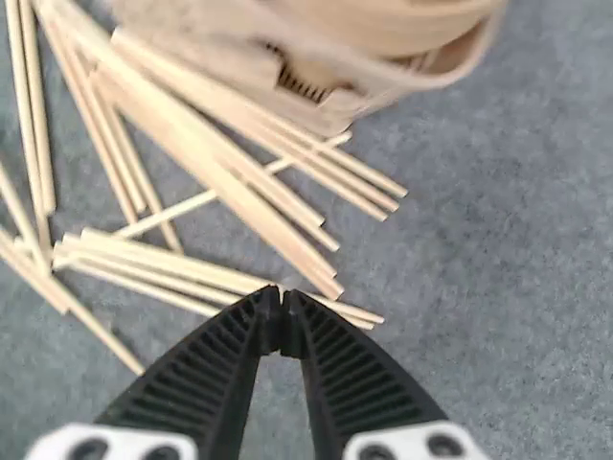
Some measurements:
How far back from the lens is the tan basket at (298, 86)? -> 7.9 inches
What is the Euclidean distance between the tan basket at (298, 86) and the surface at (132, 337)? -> 7.2 inches
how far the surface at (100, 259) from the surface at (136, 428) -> 8.0 inches
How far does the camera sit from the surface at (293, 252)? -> 10.8 inches
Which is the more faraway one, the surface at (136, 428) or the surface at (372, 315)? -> the surface at (372, 315)
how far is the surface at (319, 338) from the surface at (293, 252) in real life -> 6.4 inches
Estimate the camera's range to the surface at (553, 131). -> 11.7 inches
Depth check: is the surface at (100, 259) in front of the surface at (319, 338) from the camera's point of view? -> no
